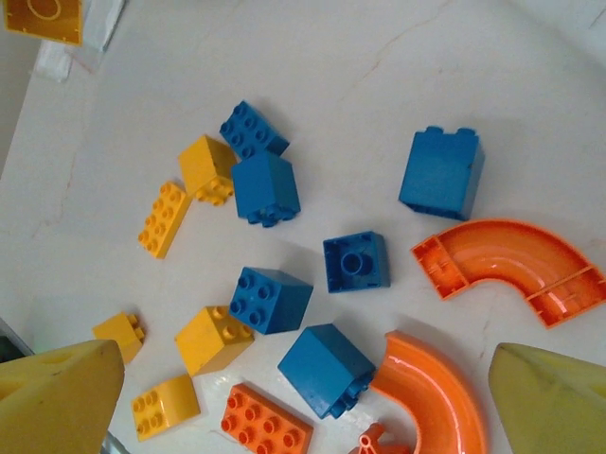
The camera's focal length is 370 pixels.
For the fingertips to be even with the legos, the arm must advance 4.1 in.
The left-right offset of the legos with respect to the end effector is 0.8 in to the left.
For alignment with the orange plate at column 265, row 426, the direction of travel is left.
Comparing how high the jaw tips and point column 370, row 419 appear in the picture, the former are higher.
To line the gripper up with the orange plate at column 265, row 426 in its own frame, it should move 1.0 in to the left and 5.8 in down.
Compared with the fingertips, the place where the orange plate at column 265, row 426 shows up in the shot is lower.
